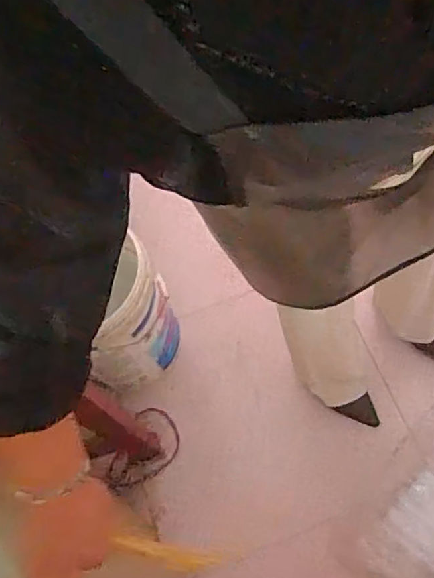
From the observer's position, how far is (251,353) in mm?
1289

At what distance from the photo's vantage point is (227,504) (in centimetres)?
113.6

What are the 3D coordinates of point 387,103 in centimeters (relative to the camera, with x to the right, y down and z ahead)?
(8.6, -8.9, 25.8)

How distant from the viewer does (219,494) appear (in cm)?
115.1

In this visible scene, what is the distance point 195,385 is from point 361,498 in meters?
0.467

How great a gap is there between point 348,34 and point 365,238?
52.6cm

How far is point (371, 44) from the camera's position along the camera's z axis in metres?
0.245

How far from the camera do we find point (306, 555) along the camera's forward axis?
3.347 ft

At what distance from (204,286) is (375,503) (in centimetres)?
65.1

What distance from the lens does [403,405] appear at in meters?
1.139

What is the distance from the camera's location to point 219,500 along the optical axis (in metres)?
1.144

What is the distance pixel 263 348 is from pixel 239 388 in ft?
0.375

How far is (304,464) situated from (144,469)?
1.162 ft

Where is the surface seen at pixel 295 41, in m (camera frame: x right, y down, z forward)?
(0.038, -0.107, 0.244)

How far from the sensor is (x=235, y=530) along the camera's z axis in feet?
3.593

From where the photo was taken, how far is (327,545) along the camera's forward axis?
1.015 metres

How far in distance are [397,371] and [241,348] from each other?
0.381 m

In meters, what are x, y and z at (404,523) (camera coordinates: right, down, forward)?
(0.360, 0.453, 0.921)
